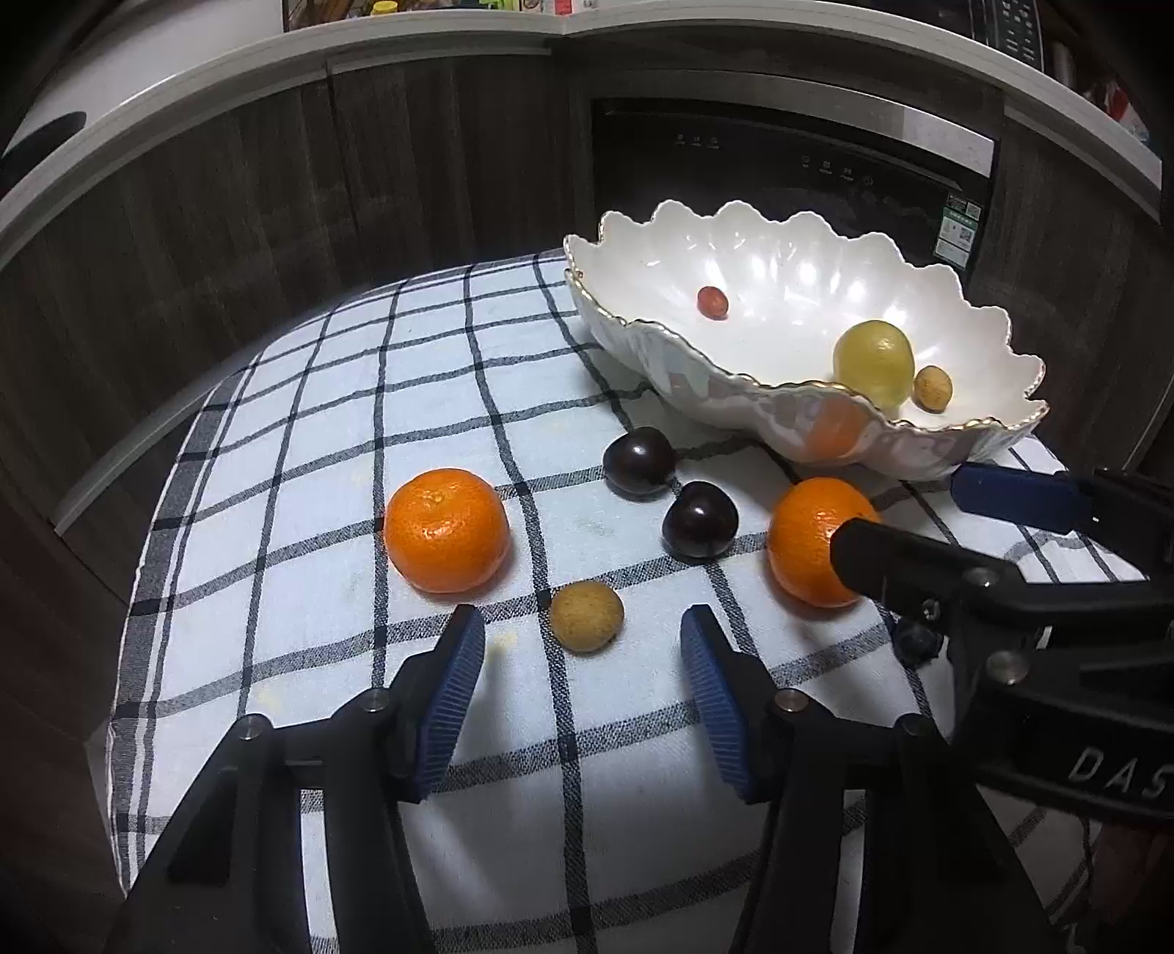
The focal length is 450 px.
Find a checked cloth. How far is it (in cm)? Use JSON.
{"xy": [330, 410], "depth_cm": 23.2}
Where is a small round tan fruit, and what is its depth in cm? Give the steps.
Position in the image: (587, 615)
Edges: (550, 631), (622, 601)
Size in the image = √((622 − 550)² + (631 − 601)²) = 78 px
Actual size ≈ 2.4 cm
Depth = focal length × actual size ÷ size in the image = 450 × 2.4 ÷ 78 = 13.8 cm
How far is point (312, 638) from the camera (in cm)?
14.0
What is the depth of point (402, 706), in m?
0.077
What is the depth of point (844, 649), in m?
0.131
